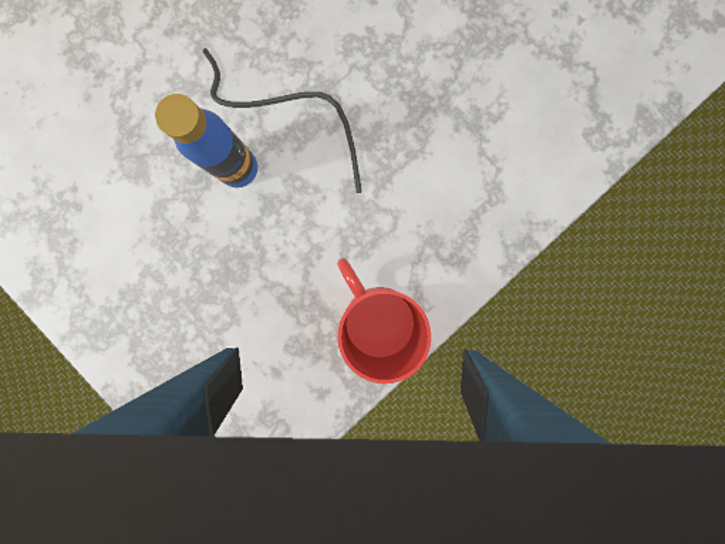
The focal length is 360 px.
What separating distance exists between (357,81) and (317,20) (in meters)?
0.075

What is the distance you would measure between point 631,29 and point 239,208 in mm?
441

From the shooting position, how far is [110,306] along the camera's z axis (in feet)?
1.207

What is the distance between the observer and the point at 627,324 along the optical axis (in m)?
0.971

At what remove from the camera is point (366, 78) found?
370 mm

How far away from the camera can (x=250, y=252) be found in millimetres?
368

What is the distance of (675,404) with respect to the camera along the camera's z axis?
0.967 m

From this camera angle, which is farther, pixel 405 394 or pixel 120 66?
pixel 405 394

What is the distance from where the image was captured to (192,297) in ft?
1.206

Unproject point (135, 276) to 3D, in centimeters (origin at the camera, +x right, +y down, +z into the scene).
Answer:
(-23.1, 0.4, 36.8)

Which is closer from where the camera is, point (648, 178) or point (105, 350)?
point (105, 350)

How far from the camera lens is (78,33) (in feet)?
1.220

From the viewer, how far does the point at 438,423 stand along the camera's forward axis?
0.969 meters

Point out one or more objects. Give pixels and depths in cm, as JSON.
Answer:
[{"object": "bottle", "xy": [206, 141], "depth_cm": 27.1}, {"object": "mug", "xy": [381, 331], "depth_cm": 36.2}]

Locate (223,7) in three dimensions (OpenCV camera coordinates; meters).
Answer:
(-0.143, -0.272, 0.372)

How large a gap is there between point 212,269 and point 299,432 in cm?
18.7

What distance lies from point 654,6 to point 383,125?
304 mm
